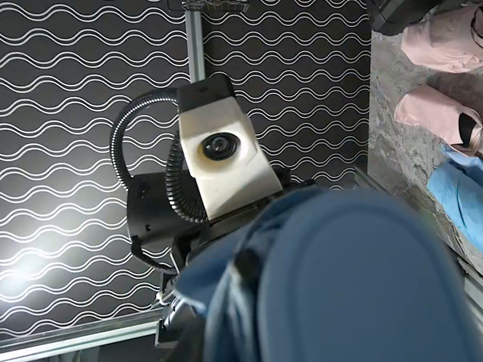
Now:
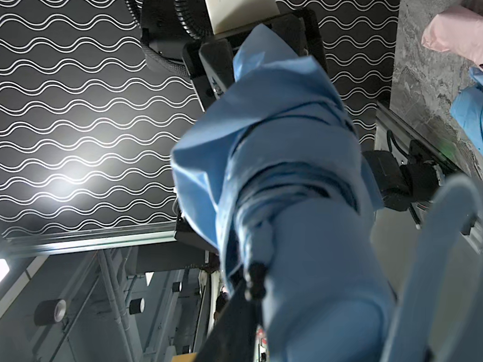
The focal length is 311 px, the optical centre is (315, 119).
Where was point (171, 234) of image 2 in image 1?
[139, 328]
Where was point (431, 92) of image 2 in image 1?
[406, 161]
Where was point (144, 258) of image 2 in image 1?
[106, 356]
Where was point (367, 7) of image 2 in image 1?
[339, 77]
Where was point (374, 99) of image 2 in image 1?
[352, 164]
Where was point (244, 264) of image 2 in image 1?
moved
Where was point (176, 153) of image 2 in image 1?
moved
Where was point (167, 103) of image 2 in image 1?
hidden
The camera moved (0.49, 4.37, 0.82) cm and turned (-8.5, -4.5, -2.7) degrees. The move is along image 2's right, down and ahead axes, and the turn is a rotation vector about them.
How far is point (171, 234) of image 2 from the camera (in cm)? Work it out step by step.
Match in image 1: (139, 328)
Lens distortion: small, but non-square pixels can throw off triangulation
Estimated depth: about 79.1 cm
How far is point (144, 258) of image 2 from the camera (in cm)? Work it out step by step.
Match in image 1: (106, 356)
Lens distortion: small, but non-square pixels can throw off triangulation
Estimated depth: about 86.2 cm
